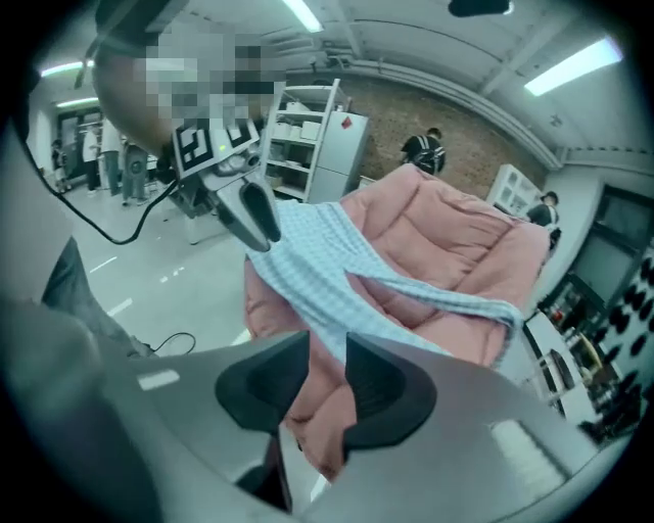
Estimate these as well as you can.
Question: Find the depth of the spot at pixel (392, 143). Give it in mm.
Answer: ~2110 millimeters

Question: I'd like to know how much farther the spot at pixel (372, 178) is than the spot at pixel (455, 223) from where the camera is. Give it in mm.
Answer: ~2067 millimeters

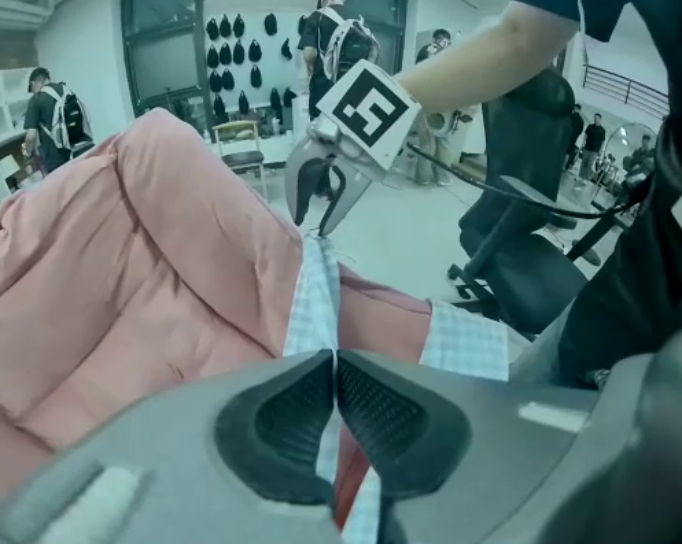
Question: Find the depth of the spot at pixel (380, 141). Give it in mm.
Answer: ~168 millimeters

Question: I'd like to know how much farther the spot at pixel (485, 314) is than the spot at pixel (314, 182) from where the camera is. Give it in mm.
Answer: ~619 millimeters

